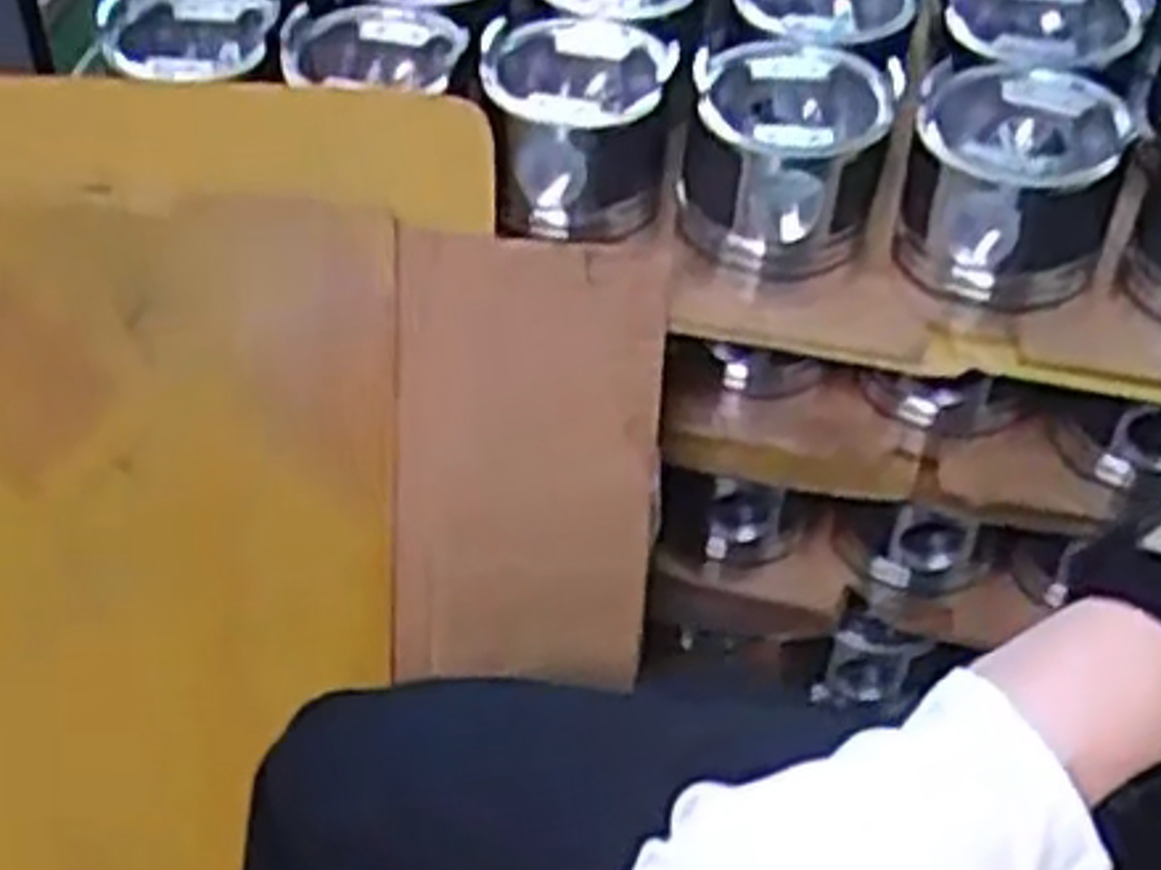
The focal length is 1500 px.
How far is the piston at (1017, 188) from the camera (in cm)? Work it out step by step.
Edge pixels: (901, 188), (1122, 188)
Physical span ≈ 11.3 cm
Span in the image = 1122 - 901 = 221 px
Depth = focal length * physical span / span in the image = 1500 * 11.3 / 221 = 76.7 cm
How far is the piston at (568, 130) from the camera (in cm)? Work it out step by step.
Edge pixels: (576, 17), (576, 242)
Physical span ≈ 12.2 cm
Span in the image = 242 - 17 = 225 px
Depth = focal length * physical span / span in the image = 1500 * 12.2 / 225 = 81.3 cm
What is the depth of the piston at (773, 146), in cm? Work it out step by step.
Edge pixels: (786, 42), (786, 281)
Physical span ≈ 12.7 cm
Span in the image = 281 - 42 = 239 px
Depth = focal length * physical span / span in the image = 1500 * 12.7 / 239 = 79.7 cm
